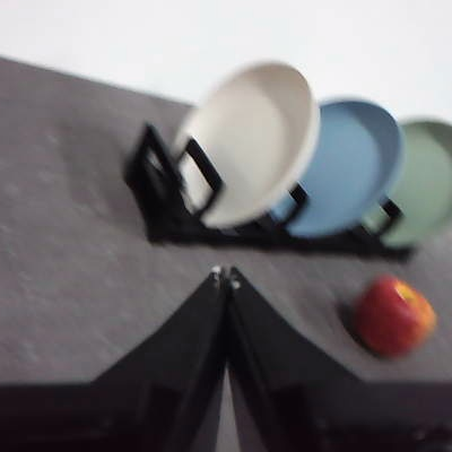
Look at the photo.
Measured along the camera's axes, the move that sends the apple seen at 393,315 to where the blue plate seen at 356,164 is comes to 0.3 centimetres to the left, 15.0 centimetres up and 12.6 centimetres forward.
Sliding the apple over to the rack seen at 153,175 would move it in the image in this vertical direction: up.
If the robot picked up the blue plate seen at 356,164, it would carry it to the rack seen at 153,175 by moving it to the left in the frame.
